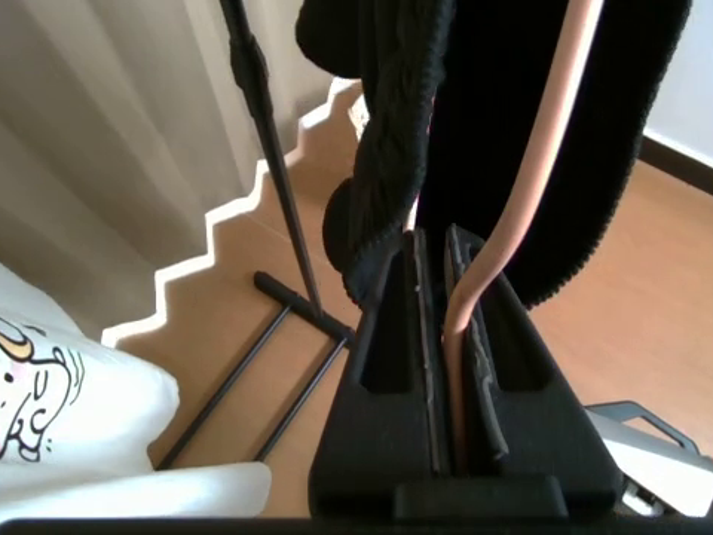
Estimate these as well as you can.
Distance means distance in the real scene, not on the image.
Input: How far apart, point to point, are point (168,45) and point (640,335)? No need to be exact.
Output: Best guess: 124 cm.
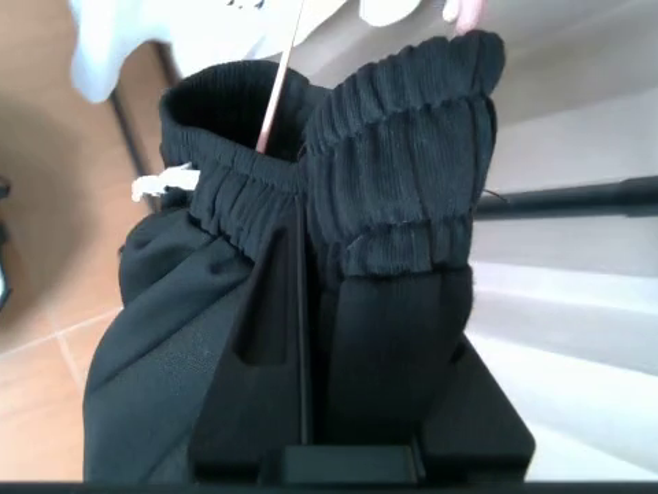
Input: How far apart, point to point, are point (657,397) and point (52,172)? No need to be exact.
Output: Best guess: 128 cm.
